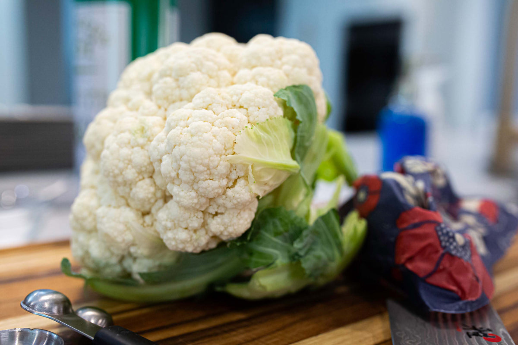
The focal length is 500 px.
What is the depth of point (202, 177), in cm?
32.3
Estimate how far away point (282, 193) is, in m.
0.370
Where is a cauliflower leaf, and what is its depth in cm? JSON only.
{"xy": [266, 154], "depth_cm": 32.9}
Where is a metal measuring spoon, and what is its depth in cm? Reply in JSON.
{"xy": [95, 316], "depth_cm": 33.3}
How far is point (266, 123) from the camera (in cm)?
33.6
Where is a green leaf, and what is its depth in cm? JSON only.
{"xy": [200, 267], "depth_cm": 36.2}
